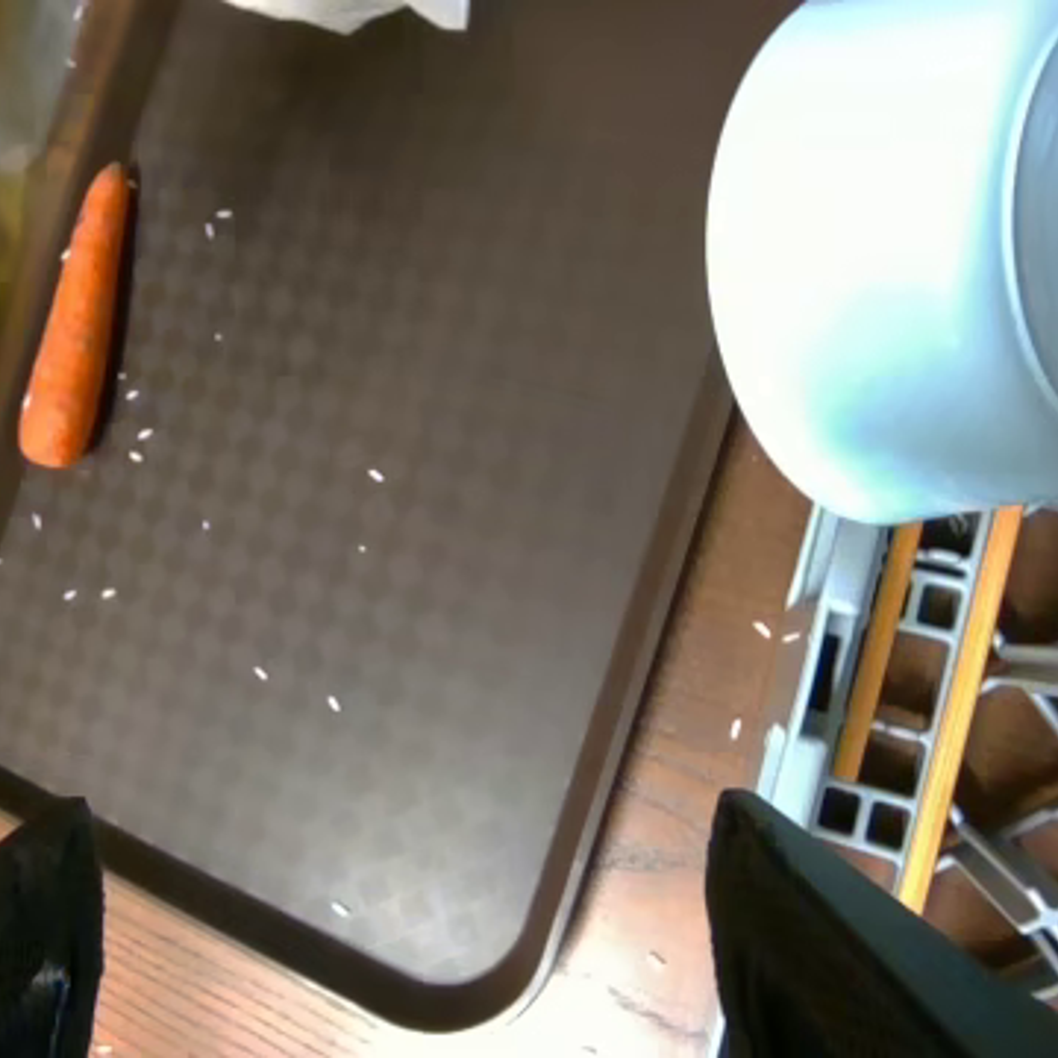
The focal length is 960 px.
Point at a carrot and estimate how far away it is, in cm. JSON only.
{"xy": [74, 348], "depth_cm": 39.8}
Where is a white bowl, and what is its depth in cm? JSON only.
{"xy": [983, 224], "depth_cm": 15.8}
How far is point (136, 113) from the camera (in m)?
0.429
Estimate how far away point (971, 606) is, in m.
0.275
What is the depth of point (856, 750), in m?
0.281
